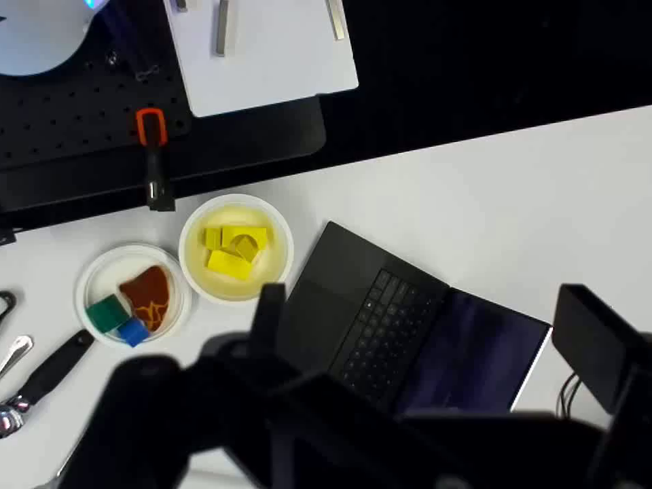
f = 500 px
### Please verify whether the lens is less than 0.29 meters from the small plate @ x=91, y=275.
nope

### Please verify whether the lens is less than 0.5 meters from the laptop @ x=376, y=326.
nope

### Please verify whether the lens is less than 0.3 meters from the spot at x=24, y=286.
nope

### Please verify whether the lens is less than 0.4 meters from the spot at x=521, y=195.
nope

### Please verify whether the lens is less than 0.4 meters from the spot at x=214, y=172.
nope

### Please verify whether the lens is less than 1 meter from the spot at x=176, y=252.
yep

